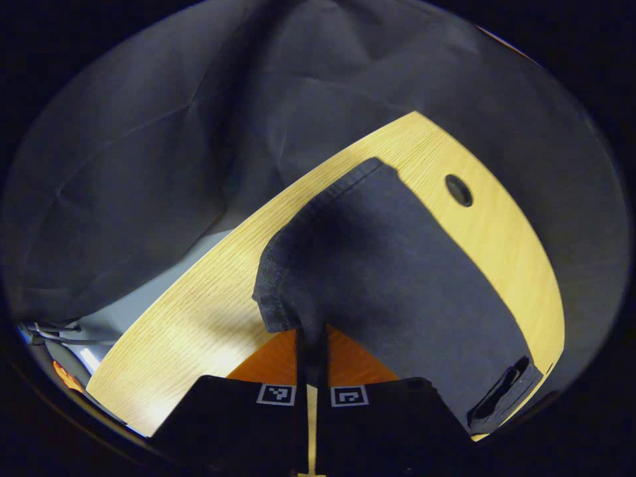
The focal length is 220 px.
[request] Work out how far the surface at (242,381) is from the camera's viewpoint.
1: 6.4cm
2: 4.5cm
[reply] 1: 6.4cm
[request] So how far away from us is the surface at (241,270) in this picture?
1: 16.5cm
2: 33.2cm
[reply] 1: 16.5cm
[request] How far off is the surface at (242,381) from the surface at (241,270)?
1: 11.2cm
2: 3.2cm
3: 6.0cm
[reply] 1: 11.2cm
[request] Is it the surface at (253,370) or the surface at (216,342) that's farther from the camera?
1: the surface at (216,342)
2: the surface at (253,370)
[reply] 1: the surface at (216,342)
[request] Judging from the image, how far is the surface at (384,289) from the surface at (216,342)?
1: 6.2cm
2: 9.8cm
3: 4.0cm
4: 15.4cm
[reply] 4: 15.4cm
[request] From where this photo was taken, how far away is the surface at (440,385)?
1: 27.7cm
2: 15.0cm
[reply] 2: 15.0cm
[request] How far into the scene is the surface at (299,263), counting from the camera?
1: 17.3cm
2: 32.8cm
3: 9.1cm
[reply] 1: 17.3cm
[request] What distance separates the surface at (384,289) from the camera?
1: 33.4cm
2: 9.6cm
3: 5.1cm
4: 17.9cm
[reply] 4: 17.9cm
